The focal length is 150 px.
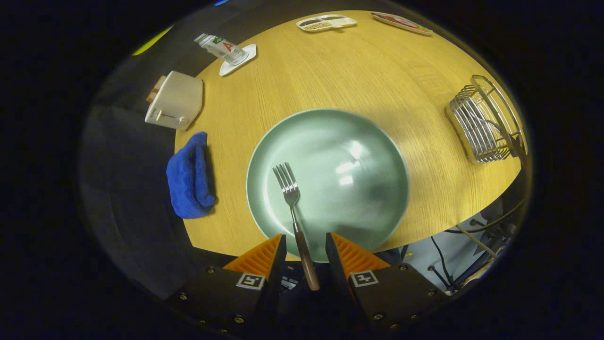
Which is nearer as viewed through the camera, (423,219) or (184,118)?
(423,219)

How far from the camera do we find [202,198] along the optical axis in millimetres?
247

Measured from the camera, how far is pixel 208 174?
0.295 meters

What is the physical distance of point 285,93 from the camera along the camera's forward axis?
23.2 cm

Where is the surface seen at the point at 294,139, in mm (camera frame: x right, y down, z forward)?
(-15, -56, 202)

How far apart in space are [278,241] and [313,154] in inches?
4.99

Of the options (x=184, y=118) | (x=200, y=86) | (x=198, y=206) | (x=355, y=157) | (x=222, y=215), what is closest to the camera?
(x=355, y=157)

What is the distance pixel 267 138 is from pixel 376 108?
0.156 meters

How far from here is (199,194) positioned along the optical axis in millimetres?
244

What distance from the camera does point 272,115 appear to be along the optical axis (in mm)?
236

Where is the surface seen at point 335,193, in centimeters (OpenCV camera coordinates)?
(3.6, 2.5, 18.6)

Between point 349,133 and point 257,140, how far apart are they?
15.1 cm

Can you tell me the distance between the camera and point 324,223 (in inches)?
7.34

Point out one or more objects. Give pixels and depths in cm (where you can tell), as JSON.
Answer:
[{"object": "cream toaster", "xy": [173, 100]}, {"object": "white square coaster", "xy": [251, 51]}, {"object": "white divided snack tray", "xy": [325, 22]}, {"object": "brown wooden handle", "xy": [305, 254], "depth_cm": 14.4}]

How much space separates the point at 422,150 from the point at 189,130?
1.833 feet

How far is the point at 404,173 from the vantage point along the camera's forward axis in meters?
0.136

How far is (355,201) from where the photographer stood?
0.175m

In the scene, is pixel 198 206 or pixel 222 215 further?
pixel 222 215
